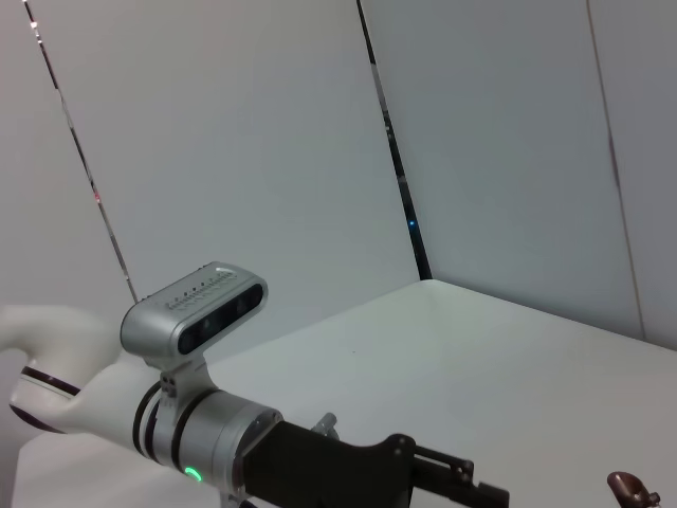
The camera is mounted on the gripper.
Find how much deeper the spot at x=615, y=214 is than the spot at x=103, y=393 in this image.
=> 198 millimetres.
Find how much deeper the spot at x=450, y=202 is than the spot at x=424, y=376 in this image.
=> 202 millimetres.
Find how much deeper the spot at x=24, y=116 is than the spot at x=645, y=427 in this image.
=> 241 millimetres.
Quick one: depth of the spot at x=250, y=107?
=> 842 millimetres.
